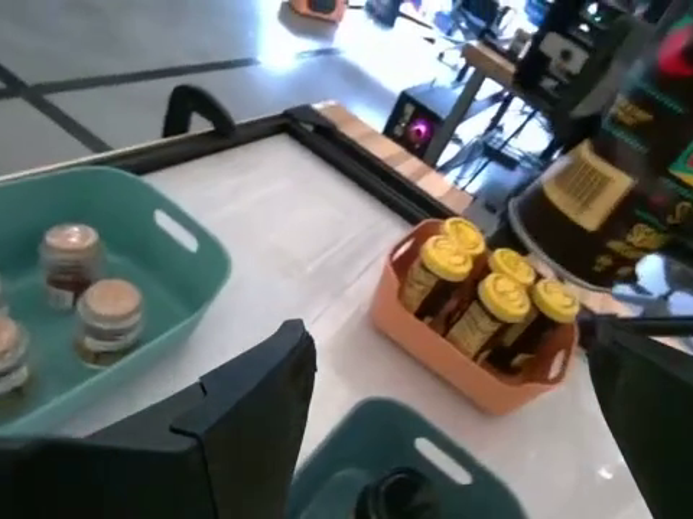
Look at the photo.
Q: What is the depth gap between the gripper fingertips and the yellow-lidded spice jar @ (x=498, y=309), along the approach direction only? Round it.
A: 11 inches.
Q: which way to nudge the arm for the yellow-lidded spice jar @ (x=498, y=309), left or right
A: Right.
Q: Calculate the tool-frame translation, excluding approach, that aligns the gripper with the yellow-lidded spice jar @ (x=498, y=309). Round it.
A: Right: 3 inches / down: 5 inches.
